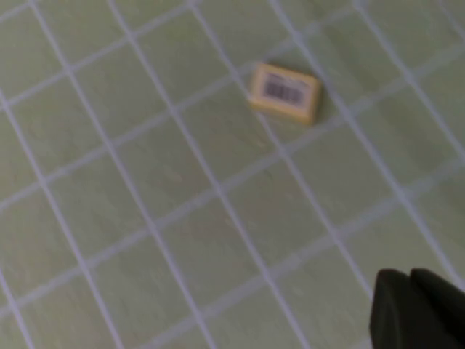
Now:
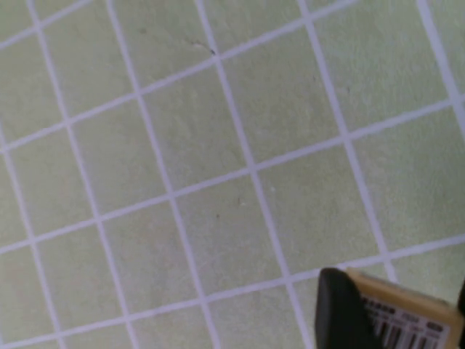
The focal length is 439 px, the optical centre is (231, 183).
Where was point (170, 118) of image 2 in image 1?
[54, 19]
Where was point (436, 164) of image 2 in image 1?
[255, 15]
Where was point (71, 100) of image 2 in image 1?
out of view
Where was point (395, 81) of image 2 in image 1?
out of view
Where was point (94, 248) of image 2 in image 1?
out of view
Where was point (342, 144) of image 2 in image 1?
[191, 13]
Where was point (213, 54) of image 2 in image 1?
out of view
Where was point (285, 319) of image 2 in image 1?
[174, 149]
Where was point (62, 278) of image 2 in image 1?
out of view
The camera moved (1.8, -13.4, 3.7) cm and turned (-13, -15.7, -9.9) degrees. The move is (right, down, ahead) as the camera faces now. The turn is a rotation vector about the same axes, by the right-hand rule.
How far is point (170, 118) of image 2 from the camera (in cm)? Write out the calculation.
Match in image 1: (54, 19)
Lens distortion: small
Without the rotation = (54, 19) rotated by (13, 15.7, 9.9) degrees = (210, -112)
Disparity in y = -112 − 118 = -230 px
Pixels from centre = -112 − 183 = -295 px
Depth = (focal length × move down − pixels from centre × move ahead) ÷ disparity = (439 × (-13.4) − (-295) × 3.7) ÷ (-230) = (-5882.6 − (-1091.5)) ÷ (-230) = -4791.1 ÷ (-230) = 20.8 cm
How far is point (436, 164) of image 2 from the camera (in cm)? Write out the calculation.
Match in image 1: (255, 15)
Lens distortion: small
Without the rotation = (255, 15) rotated by (13, 15.7, 9.9) degrees = (438, -110)
Disparity in y = -110 − 164 = -274 px
Pixels from centre = -110 − 183 = -293 px
Depth = (focal length × move down − pixels from centre × move ahead) ÷ disparity = (439 × (-13.4) − (-293) × 3.7) ÷ (-274) = (-5882.6 − (-1084.1)) ÷ (-274) = -4798.5 ÷ (-274) = 17.5 cm
